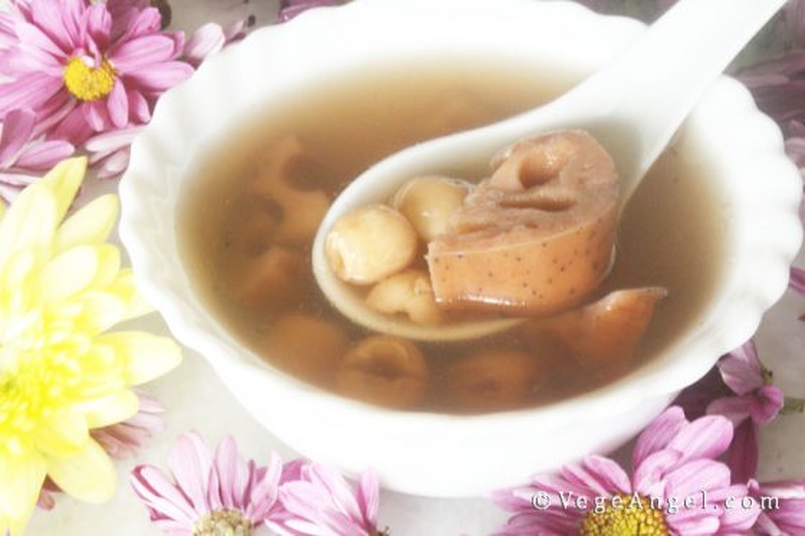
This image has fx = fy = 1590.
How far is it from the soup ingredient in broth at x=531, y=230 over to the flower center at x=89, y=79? Roughly 122 mm
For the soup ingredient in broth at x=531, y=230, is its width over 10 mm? Yes
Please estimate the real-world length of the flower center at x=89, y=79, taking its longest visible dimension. Roughly 11 mm
